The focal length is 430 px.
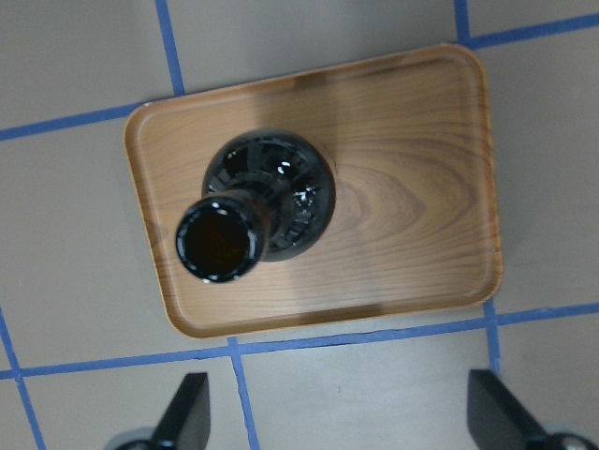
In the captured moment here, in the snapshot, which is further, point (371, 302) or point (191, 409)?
point (371, 302)

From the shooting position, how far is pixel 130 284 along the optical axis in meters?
0.421

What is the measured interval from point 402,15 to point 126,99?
24.7cm

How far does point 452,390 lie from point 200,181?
0.307 metres

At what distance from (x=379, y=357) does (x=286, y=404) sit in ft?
0.346

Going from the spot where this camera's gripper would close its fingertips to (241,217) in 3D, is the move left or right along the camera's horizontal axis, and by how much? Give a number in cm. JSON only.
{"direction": "left", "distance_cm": 3.7}

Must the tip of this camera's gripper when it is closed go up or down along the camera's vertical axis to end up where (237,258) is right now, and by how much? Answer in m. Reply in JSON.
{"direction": "up", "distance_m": 0.044}

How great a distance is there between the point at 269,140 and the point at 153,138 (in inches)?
7.11

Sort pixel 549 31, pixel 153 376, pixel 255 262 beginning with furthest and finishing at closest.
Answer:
pixel 153 376, pixel 549 31, pixel 255 262

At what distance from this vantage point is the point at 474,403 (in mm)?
142

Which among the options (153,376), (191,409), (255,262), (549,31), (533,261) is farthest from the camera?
(153,376)

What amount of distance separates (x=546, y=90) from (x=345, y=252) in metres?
0.212

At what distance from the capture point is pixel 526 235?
14.80 inches

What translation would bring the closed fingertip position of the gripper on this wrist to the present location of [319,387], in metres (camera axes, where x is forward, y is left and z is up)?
(0.264, -0.004, -0.102)

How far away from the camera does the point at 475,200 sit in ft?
1.215

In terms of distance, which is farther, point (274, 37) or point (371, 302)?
point (371, 302)

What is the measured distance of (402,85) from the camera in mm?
357

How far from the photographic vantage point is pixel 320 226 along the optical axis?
0.257 m

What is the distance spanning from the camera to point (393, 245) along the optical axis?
1.266ft

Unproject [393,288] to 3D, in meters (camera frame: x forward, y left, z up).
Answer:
(0.394, -0.082, -0.058)

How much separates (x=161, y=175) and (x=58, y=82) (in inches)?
4.85

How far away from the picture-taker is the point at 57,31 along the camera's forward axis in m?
0.377

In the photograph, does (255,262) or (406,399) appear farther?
(406,399)

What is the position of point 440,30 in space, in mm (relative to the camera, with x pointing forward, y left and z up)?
(349, -110, 156)

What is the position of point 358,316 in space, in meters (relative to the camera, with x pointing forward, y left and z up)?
(0.403, -0.051, -0.086)

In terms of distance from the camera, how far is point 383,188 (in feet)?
1.235

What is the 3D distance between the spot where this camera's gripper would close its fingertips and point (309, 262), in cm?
23.8
